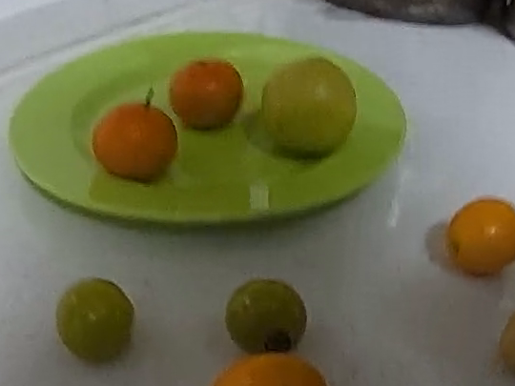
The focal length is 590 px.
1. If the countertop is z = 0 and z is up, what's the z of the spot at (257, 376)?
2.7 cm
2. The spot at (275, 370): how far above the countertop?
2.7 cm
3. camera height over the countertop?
16.7 cm
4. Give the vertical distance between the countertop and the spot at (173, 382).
0.0 cm
